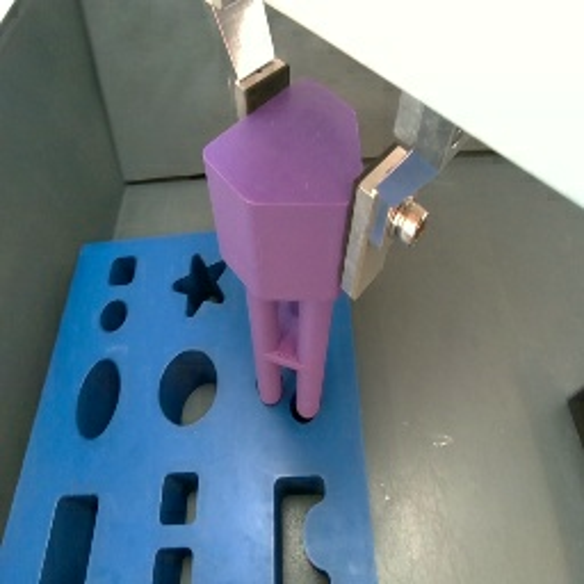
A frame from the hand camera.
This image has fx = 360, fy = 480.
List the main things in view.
Purple two-pronged piece, blue board with cutouts, metal gripper jaws, grey surface
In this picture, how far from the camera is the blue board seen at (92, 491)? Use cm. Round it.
23
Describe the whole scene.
A gripper with metal jaws holds a purple piece with two prongs over a blue board. The board has cutouts of various shapes, including a star and ovals, and it rests on a grey surface beside grey walls.
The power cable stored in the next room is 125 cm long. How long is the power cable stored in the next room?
125 cm
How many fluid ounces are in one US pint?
16 fluid ounces
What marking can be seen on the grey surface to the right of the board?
A small pale scuff
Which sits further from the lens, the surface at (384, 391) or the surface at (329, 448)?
surface at (384, 391)
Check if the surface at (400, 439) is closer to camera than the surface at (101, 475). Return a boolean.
False
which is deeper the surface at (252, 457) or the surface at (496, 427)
surface at (496, 427)
